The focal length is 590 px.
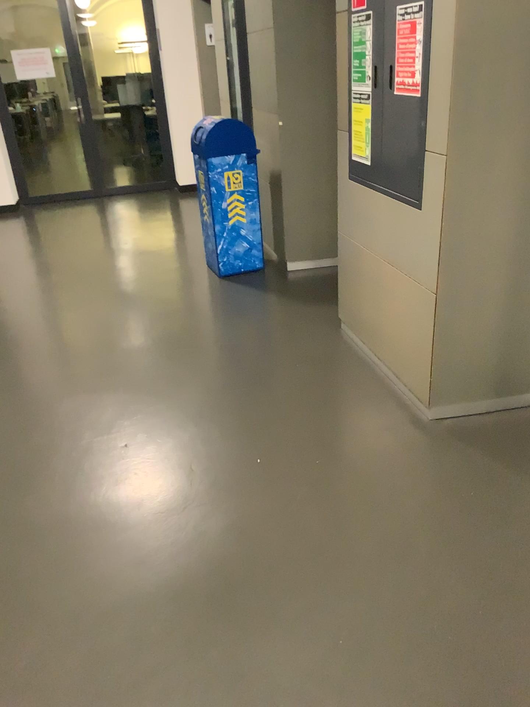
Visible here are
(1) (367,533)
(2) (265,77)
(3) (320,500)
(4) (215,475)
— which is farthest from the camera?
(2) (265,77)

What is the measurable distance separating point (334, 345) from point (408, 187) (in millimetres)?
1099

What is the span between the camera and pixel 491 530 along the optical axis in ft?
6.23

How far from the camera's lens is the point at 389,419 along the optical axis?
8.25 feet

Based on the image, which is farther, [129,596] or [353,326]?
[353,326]

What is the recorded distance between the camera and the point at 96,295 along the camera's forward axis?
4172 mm

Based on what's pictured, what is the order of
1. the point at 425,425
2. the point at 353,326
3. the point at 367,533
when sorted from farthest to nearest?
1. the point at 353,326
2. the point at 425,425
3. the point at 367,533

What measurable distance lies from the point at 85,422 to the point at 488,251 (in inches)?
72.7

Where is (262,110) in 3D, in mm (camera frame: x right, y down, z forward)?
(-11, -1634, 4070)

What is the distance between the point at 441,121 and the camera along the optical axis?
1.96 meters

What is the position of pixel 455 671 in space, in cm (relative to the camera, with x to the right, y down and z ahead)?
(49, 82, 149)

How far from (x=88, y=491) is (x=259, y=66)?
119 inches

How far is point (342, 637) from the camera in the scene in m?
1.59

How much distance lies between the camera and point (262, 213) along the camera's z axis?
4.57m

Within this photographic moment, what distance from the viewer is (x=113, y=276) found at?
4543mm

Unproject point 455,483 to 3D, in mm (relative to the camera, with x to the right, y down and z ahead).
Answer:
(693, 497, 2119)

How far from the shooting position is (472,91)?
1937mm

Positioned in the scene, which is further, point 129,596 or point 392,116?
point 392,116

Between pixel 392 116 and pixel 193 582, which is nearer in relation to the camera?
pixel 193 582

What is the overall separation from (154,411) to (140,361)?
0.54 meters

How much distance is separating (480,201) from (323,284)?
2.05 m

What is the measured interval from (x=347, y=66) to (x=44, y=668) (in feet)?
8.50

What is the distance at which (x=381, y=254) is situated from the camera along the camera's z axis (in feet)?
8.69
